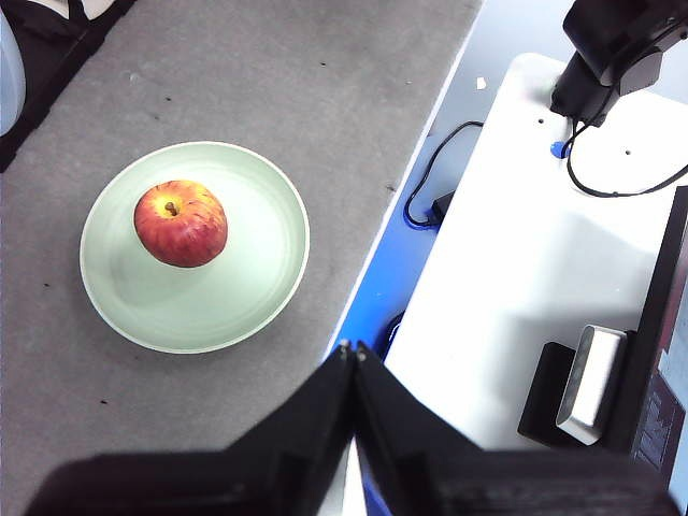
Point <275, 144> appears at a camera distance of 0.491 m.
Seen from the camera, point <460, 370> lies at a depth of 0.431 m.
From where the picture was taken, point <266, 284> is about 0.444 m away.
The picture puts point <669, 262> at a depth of 0.329 m.
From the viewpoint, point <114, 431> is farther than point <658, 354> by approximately 0.101 m.
